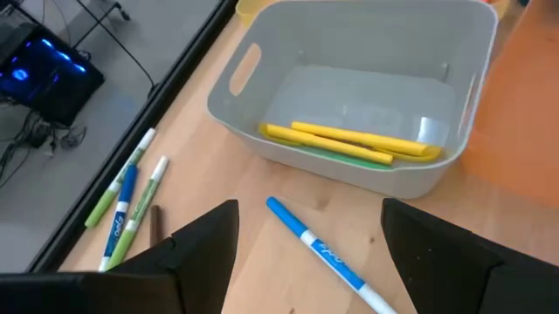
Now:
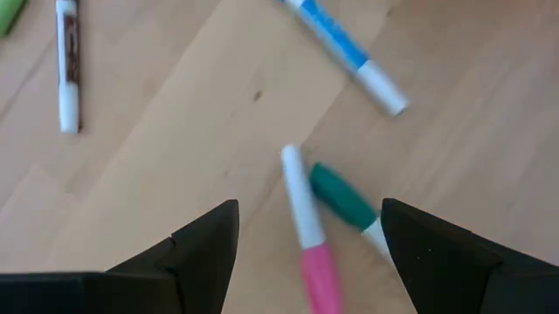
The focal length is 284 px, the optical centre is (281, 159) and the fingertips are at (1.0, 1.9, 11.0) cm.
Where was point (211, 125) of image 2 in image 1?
out of view
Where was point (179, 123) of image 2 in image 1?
out of view
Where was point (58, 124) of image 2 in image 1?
out of view
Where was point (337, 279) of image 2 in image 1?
out of view
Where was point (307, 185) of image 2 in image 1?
out of view
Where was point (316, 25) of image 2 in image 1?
[325, 258]
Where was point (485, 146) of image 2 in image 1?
out of view
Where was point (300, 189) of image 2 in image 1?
out of view
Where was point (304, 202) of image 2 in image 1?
out of view
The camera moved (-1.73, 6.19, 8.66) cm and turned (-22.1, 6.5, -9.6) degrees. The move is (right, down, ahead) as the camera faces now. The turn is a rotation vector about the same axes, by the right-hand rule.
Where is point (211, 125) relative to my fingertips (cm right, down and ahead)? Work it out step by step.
Match in image 1: out of view, so can't triangulate
Depth ≈ 15.8 cm
Right of the camera = (x - centre x) · depth / focal length = (211 - 281) · 15.8 / 284 = -3.9 cm
Down from the camera = (y - centre y) · depth / focal length = (125 - 159) · 15.8 / 284 = -1.9 cm
From the fingertips = (right, down, depth) - fingertips = (-3.9, -1.9, 15.8) - (1.0, 1.9, 11.0) = (-4.9, -3.8, 4.8) cm
Would closing now pinch that exact spot? no
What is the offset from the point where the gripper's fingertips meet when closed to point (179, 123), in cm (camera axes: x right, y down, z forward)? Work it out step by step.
Match in image 1: out of view, so can't triangulate
Depth ≈ 16.2 cm
Right of the camera = (x - centre x) · depth / focal length = (179 - 281) · 16.2 / 284 = -5.8 cm
Down from the camera = (y - centre y) · depth / focal length = (123 - 159) · 16.2 / 284 = -2.1 cm
From the fingertips = (right, down, depth) - fingertips = (-5.8, -2.1, 16.2) - (1.0, 1.9, 11.0) = (-6.8, -4.0, 5.2) cm
Would closing now pinch that exact spot? no
